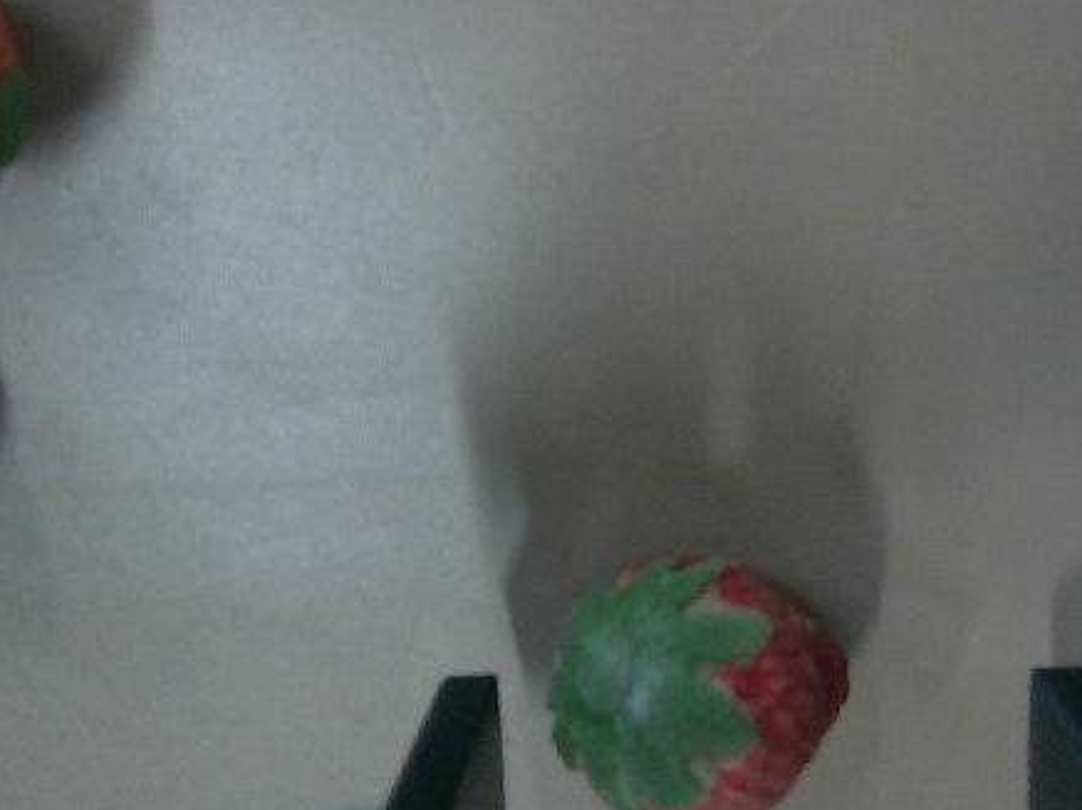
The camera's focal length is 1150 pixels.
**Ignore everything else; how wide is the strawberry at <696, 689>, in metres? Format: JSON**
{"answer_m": 0.031}

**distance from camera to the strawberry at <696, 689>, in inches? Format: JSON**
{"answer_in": 4.9}

